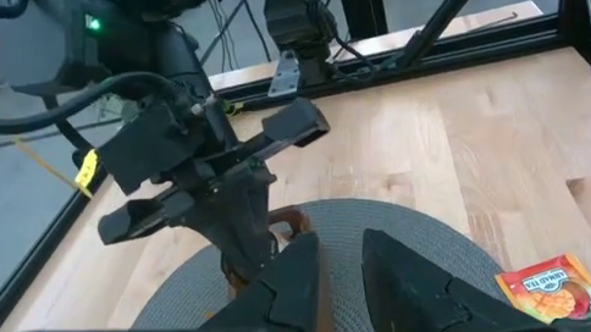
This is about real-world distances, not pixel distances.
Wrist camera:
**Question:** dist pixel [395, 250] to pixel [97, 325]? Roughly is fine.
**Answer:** ~0.43 metres

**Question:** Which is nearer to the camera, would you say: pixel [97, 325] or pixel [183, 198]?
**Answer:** Pixel [183, 198]

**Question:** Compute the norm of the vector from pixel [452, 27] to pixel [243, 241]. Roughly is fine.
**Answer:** ~0.57 metres

